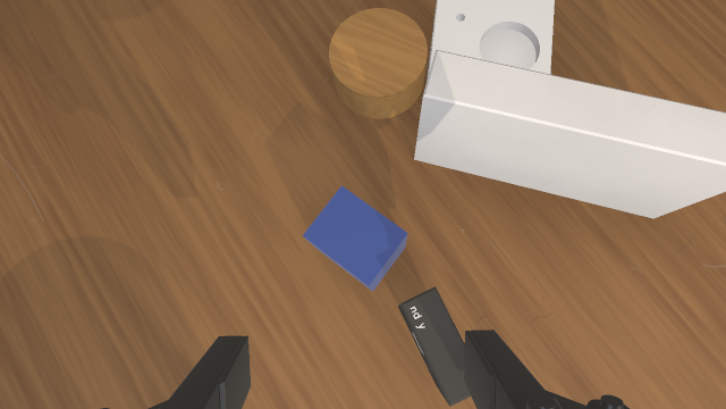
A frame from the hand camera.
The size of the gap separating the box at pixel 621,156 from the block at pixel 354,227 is 4 centimeters.
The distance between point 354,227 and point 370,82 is 7 centimeters.
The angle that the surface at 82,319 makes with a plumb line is 90 deg.
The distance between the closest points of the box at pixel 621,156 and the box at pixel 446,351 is 6 centimeters.
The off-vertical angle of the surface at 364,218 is 90 deg.
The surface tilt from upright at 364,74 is 90 deg.
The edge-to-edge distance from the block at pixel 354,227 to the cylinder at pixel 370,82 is 5 centimeters.
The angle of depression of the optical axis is 76 deg.
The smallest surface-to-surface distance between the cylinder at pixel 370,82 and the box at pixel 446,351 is 9 centimeters.
